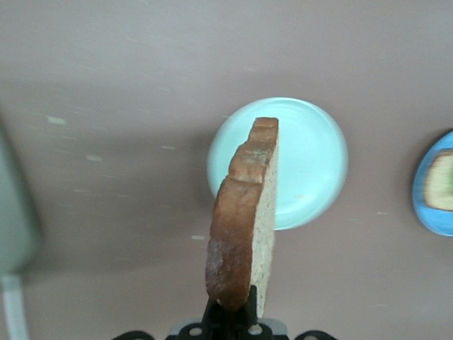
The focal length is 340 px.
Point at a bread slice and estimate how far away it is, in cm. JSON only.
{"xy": [240, 245], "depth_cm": 12.4}
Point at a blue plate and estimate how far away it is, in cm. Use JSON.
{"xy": [446, 223], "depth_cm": 57.8}
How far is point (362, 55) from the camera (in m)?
0.49
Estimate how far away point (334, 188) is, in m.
0.53
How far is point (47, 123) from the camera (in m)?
0.44
